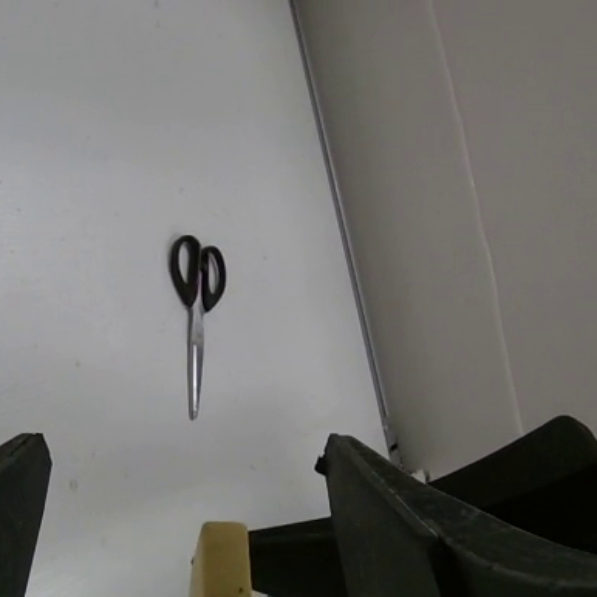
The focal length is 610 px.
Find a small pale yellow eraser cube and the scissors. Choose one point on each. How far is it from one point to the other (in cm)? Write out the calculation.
Small pale yellow eraser cube: pixel (221, 565), depth ≈ 16.1 cm
Scissors: pixel (197, 289), depth ≈ 52.3 cm
Gap in the image plane ≈ 12.8 cm
Depth gap = 52.3 − 16.1 = 36.2 cm
Total distance = √(gap in the image plane² + depth gap²) = √(12.8² + 36.2²) = 38.4 cm
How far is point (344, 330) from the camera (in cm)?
72.7
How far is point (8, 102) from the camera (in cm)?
41.0
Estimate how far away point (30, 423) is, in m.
0.389
